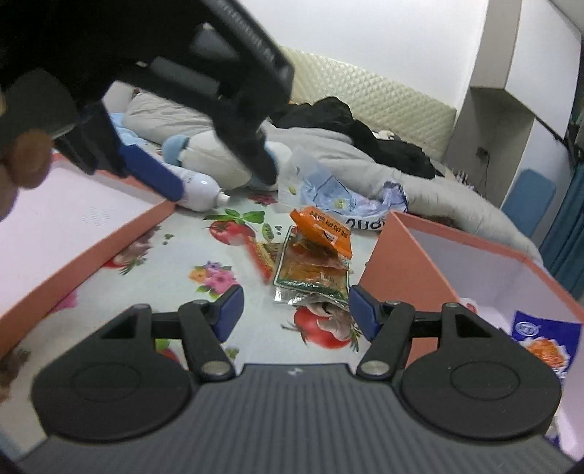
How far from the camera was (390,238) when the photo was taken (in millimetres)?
293

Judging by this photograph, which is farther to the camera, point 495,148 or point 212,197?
point 495,148

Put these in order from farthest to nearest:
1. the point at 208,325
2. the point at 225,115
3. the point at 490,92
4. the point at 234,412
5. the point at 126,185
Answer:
the point at 490,92 > the point at 126,185 > the point at 225,115 > the point at 208,325 > the point at 234,412

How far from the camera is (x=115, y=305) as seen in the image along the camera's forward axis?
21.0 cm

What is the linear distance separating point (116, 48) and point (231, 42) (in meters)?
0.041

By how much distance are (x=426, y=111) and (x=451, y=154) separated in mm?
403

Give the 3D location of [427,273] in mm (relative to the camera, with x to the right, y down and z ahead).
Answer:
(111, 40, 207)

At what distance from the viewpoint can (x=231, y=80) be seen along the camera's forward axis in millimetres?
86

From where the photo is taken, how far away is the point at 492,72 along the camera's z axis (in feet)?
4.183

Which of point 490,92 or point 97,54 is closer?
point 97,54

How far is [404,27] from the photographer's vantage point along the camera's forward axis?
1524mm

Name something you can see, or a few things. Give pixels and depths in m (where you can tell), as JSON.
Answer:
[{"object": "orange packet", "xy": [321, 231], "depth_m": 0.355}, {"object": "blue-and-white packet", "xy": [544, 342]}, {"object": "red-edged packet", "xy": [261, 261], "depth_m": 0.349}, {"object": "crumpled pale blue bag", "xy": [346, 204], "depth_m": 0.555}, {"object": "white bottle", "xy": [199, 189], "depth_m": 0.387}, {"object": "flat clear packet", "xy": [314, 277]}]

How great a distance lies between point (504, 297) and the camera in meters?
0.376

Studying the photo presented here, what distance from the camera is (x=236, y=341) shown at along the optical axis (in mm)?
228

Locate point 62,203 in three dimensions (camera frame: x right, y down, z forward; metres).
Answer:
(-0.361, -0.035, 0.303)

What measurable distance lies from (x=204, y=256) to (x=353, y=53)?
1.951 metres

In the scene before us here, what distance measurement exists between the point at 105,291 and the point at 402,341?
27.0cm

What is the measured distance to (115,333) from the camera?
6.6 cm
